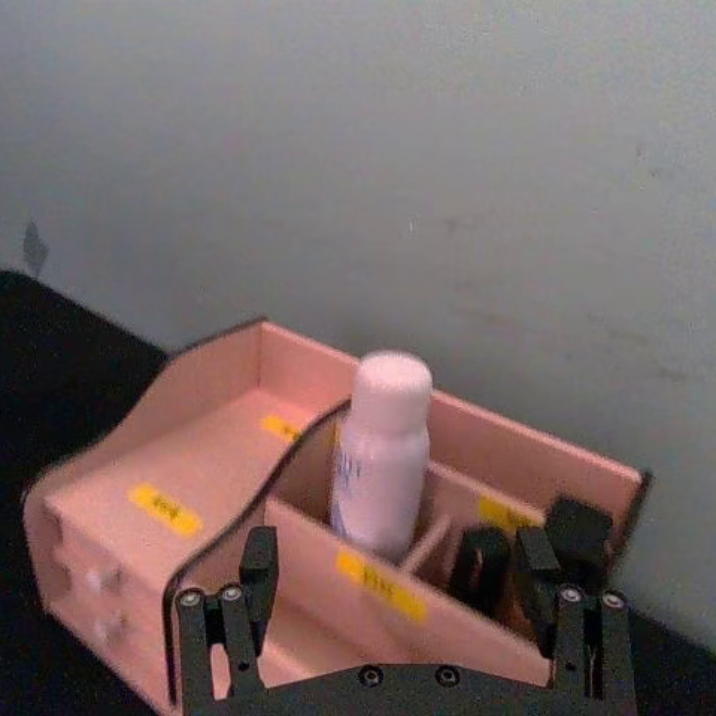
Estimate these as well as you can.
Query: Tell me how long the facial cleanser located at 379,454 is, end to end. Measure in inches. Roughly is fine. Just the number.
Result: 4
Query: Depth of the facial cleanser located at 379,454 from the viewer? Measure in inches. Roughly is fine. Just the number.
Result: 10
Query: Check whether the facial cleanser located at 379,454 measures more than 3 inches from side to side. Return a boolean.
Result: False
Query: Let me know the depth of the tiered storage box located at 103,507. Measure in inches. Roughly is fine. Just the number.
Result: 13
